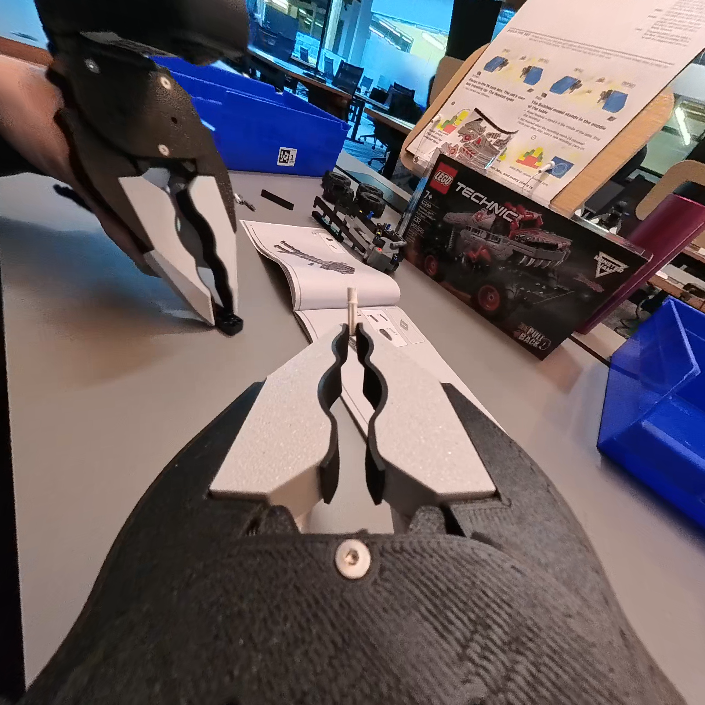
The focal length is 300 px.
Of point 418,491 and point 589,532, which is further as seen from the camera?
point 589,532

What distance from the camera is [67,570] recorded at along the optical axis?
11.6 cm

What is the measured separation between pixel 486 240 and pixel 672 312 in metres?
0.225

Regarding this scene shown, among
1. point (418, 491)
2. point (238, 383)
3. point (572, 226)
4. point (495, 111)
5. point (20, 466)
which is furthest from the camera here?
point (495, 111)

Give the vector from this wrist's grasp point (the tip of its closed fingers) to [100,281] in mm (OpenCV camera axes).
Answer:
(-193, -40, 74)

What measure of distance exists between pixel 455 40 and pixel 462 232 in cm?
205.6

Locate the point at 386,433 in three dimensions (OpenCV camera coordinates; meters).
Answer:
(0.009, 0.021, 0.077)

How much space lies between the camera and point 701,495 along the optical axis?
0.228 metres

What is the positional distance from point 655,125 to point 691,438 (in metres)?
0.387

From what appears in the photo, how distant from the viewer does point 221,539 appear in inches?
2.18

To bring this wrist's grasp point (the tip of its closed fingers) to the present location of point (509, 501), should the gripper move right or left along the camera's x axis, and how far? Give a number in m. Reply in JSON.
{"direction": "right", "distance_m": 0.033}

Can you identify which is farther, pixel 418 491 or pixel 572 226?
pixel 572 226

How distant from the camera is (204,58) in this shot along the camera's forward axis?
0.151 metres

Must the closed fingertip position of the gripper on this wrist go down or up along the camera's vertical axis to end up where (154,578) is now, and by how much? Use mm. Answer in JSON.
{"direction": "down", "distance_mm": 53}

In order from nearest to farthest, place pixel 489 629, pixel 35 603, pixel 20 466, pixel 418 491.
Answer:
pixel 489 629, pixel 418 491, pixel 35 603, pixel 20 466

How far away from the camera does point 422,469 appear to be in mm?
68

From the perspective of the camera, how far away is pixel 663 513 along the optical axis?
248mm

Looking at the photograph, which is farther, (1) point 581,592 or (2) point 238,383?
(2) point 238,383

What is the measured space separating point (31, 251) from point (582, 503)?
0.463m

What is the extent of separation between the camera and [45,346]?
17.7cm

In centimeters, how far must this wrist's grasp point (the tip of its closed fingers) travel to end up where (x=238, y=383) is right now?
10.0

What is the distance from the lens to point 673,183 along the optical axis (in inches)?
44.80

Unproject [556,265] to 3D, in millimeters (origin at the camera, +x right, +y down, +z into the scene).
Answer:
(228, -98, 331)

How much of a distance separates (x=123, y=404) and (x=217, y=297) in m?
0.119

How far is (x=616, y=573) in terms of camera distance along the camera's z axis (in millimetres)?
193

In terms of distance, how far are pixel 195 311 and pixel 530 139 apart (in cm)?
53.4

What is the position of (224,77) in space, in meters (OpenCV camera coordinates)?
(-0.245, -0.529, 0.569)
